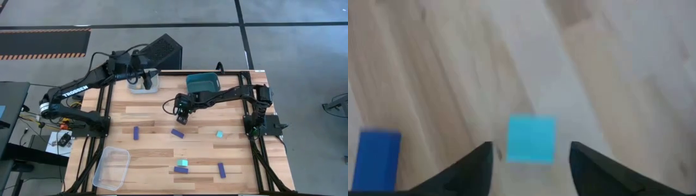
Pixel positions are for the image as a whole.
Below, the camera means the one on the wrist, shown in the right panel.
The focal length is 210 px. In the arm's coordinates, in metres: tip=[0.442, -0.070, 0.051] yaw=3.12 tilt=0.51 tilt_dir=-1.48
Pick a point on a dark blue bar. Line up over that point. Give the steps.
Dark blue bar: at (377, 158)
Spot straight below the gripper: (530, 150)
Gap right in the picture ≈ -0.113 m
Gap up in the picture ≈ -0.006 m
Picture right, in the arm's axes = (cos(yaw), sin(yaw)) = (cos(3.12), sin(3.12)) = (-1.000, 0.022)
Picture up, in the arm's axes = (-sin(yaw), cos(yaw)) = (-0.022, -1.000)
Move = gap right * picture right + gap up * picture up = -0.113 * (-1.000, 0.022) + (-0.006) * (-0.022, -1.000) = (0.113, 0.004) m
Goal = tip + move = (0.442, -0.070) + (0.113, 0.004) = (0.555, -0.066) m
Distance to move = sqrt(0.113^2 + 0.004^2) = 0.113 m
Lined up before the move (within 0.02 m)? 0.113 >= 0.02, so no
